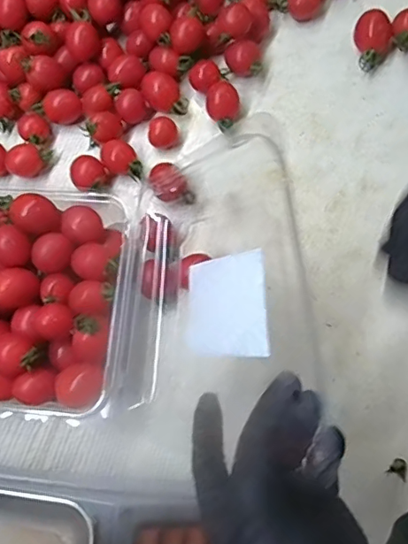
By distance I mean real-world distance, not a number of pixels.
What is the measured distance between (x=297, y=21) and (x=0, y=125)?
286 mm

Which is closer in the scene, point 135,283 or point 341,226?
point 135,283

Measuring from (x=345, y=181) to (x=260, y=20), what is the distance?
161 millimetres

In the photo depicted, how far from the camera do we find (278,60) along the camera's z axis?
457 millimetres

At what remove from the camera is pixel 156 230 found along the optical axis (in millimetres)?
373

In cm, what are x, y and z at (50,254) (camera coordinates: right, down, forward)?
(-11.4, -1.3, 38.2)

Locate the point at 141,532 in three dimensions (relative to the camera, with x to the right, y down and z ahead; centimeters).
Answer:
(-3.7, 15.4, 30.6)

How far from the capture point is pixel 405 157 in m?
0.42

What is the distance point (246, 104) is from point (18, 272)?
237 millimetres

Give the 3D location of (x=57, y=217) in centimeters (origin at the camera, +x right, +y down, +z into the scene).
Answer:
(-11.1, -4.2, 38.7)

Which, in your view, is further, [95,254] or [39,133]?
[39,133]

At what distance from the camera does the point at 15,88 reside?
0.46m

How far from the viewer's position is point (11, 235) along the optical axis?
14.77 inches

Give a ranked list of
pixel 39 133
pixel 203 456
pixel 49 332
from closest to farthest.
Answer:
pixel 203 456
pixel 49 332
pixel 39 133

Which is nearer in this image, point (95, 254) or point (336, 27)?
point (95, 254)

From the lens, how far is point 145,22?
438 millimetres

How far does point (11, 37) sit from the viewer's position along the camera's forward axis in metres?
0.47

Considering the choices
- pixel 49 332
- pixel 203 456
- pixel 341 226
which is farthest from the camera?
pixel 341 226

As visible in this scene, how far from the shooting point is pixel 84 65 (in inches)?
17.99

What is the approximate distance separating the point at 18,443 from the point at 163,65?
34.0cm

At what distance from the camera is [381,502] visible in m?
0.36

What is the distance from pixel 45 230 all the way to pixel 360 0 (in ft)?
1.12

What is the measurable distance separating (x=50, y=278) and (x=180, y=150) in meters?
0.16
